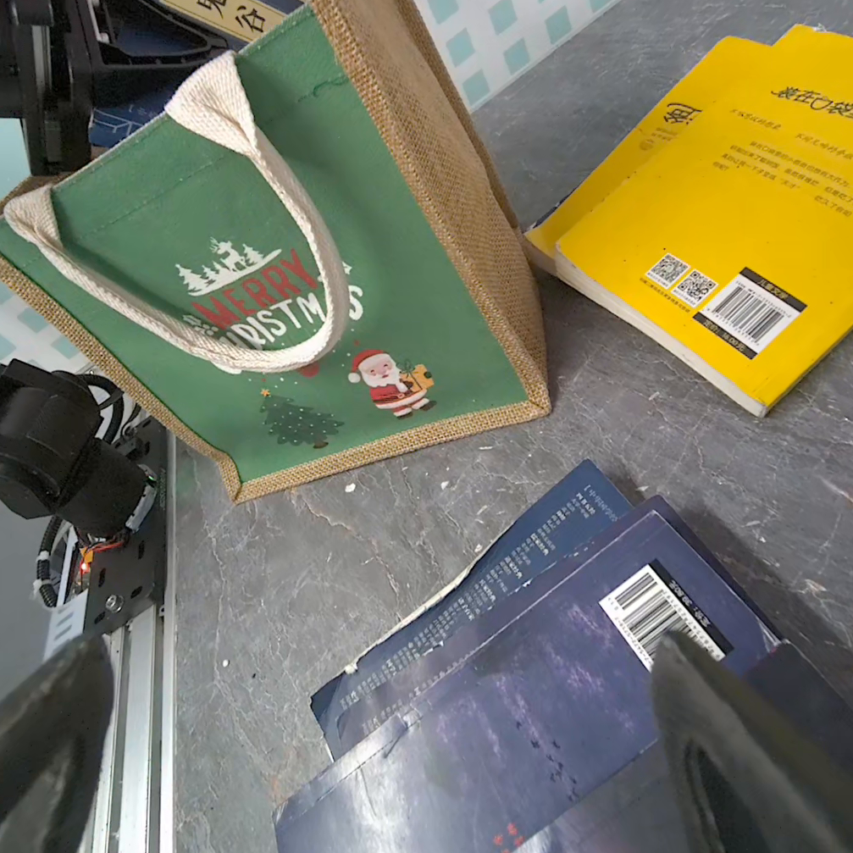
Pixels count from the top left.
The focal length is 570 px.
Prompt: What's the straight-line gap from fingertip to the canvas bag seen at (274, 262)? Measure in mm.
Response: 234 millimeters

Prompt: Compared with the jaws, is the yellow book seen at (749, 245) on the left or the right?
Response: right

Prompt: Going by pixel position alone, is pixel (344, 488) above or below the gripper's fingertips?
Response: above

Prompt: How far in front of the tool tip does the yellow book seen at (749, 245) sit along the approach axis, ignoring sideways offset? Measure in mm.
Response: 237 millimeters

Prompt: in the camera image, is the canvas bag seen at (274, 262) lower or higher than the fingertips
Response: higher

